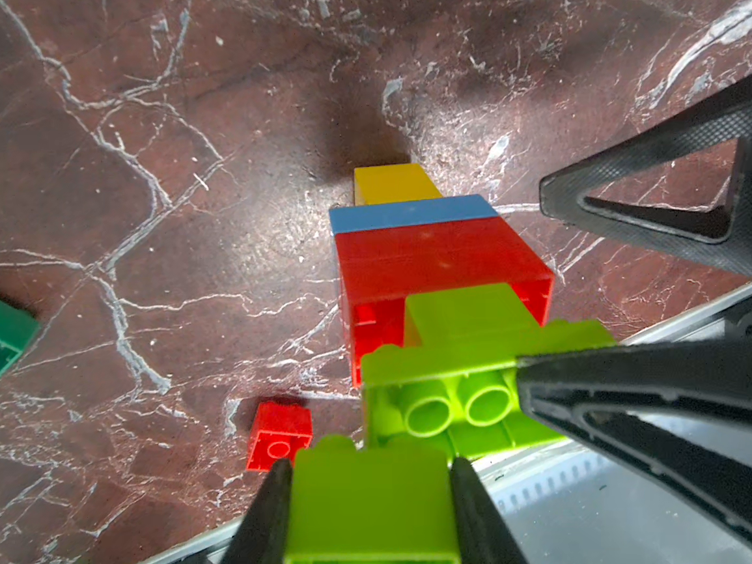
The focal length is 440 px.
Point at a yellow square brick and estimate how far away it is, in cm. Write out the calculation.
Location: (382, 183)
Opposite edges: (354, 187), (430, 180)
Span in the image = √((430 − 354)² + (187 − 180)²) = 76 px
Actual span ≈ 3.4 cm
Distance = focal length × actual span ÷ span in the image = 440 × 3.4 ÷ 76 = 19.7 cm
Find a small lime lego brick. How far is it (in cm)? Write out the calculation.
Location: (374, 533)
Opposite edges: (288, 527), (456, 527)
Span in the image = 456 − 288 = 168 px
Actual span ≈ 3.0 cm
Distance = focal length × actual span ÷ span in the image = 440 × 3.0 ÷ 168 = 7.9 cm
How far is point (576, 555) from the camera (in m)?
0.421
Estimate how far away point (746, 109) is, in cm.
12.8
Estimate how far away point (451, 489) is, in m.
0.086
